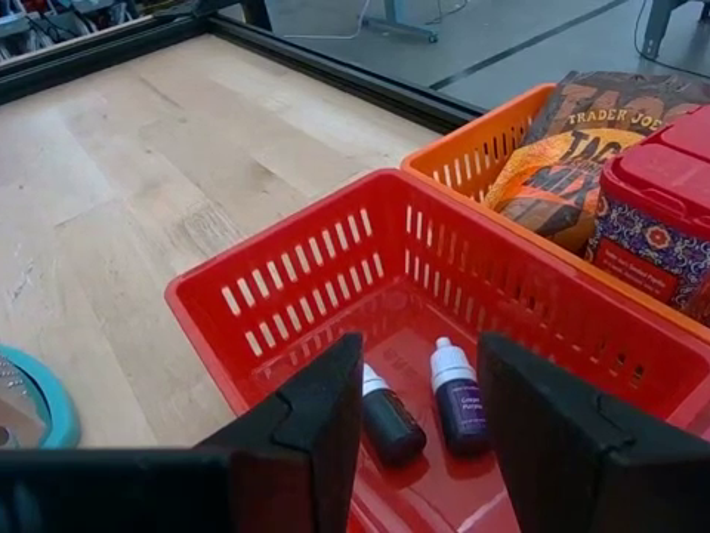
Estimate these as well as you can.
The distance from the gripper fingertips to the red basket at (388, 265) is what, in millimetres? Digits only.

128

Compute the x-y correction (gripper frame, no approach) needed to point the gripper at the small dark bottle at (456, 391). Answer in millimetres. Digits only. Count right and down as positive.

20, 47

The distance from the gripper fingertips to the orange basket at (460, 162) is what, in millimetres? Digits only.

151

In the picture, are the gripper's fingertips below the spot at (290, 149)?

yes

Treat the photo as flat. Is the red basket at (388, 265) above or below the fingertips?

above

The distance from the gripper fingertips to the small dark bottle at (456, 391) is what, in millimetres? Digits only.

72

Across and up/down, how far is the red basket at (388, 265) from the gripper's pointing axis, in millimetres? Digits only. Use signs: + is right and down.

-3, 26

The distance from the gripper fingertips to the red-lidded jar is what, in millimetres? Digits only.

103

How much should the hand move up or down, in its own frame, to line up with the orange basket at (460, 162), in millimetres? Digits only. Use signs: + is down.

-22

